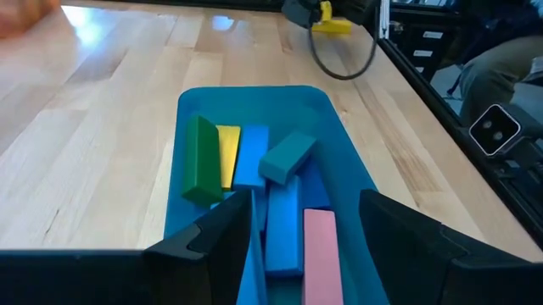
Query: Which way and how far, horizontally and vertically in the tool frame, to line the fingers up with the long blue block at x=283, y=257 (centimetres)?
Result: Move the gripper 0.4 centimetres left and 6.8 centimetres down.
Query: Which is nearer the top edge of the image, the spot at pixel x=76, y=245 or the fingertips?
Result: The fingertips are closer to the top edge than the spot at pixel x=76, y=245.
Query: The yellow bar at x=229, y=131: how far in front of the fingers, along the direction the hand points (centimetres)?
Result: About 12.9 centimetres, forward only.
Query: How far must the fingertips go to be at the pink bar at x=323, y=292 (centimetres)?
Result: Something like 9.0 centimetres.
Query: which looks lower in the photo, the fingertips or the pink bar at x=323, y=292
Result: In the photo, the pink bar at x=323, y=292 appears lower than the fingertips.
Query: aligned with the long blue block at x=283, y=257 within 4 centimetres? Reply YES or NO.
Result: NO
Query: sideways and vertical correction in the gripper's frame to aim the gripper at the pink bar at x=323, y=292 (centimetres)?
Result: The sideways and vertical offset from the gripper's axis to the pink bar at x=323, y=292 is 2.0 centimetres right and 8.1 centimetres down.
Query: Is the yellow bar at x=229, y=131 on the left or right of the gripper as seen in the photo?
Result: Easy: left.
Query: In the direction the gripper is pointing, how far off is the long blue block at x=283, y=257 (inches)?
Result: Still 1.9 inches.
